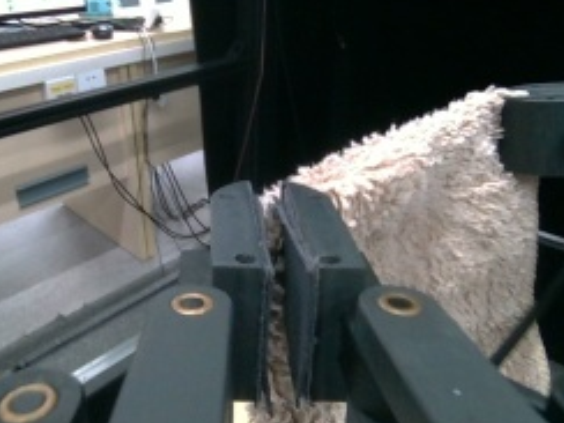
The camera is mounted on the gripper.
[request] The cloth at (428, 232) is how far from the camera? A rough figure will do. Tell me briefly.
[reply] Around 169 millimeters.
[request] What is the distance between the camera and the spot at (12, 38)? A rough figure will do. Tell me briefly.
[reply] Somewhere near 1248 millimeters.
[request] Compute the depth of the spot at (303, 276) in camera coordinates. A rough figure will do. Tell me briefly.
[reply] 82 millimeters, roughly.
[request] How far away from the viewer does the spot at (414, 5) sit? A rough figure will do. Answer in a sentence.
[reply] I'd say 1147 millimeters.
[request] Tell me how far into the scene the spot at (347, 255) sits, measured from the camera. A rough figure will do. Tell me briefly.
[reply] Depth: 83 millimeters.
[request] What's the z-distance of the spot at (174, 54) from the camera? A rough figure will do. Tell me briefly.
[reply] 1433 millimeters from the camera.
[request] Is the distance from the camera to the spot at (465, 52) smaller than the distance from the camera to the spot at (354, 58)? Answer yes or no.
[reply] yes
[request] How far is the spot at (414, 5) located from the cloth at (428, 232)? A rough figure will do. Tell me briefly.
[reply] ~1110 millimeters
